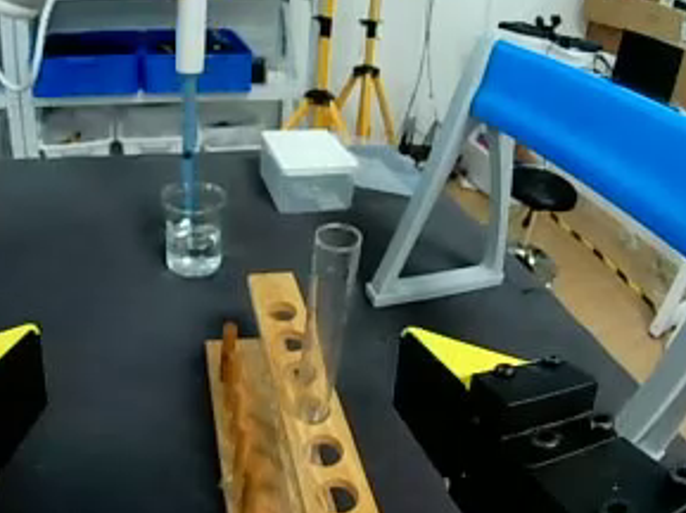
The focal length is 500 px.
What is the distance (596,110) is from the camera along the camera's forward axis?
0.30 m

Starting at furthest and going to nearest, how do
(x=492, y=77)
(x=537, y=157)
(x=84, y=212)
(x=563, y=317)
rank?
(x=537, y=157), (x=84, y=212), (x=563, y=317), (x=492, y=77)

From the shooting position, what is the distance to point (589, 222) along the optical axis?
247.7cm

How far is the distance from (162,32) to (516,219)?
193.8 cm

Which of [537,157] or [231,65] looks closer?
[231,65]

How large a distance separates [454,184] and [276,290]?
2424 millimetres

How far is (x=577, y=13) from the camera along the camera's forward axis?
2843 mm

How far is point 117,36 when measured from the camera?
6.277 ft

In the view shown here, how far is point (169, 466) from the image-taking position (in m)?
0.32

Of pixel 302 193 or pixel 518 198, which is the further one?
pixel 518 198

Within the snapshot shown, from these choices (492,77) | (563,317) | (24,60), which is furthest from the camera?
(24,60)

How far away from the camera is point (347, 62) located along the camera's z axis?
2.45m

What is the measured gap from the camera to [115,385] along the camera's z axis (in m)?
0.37

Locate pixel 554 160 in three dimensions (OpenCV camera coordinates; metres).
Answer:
(0.154, -0.060, 0.334)

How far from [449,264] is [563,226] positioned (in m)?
2.07

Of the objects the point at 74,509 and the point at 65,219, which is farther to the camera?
the point at 65,219

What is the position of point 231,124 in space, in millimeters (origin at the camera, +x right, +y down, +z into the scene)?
(-532, -634, 2313)

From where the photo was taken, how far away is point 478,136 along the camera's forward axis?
2.62 meters

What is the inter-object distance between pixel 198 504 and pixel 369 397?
16.3 centimetres

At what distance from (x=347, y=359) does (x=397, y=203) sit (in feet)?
1.02

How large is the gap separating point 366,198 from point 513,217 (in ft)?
6.37

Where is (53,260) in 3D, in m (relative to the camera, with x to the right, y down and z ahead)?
(-0.310, 0.013, 0.482)

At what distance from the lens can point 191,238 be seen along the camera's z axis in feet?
1.56
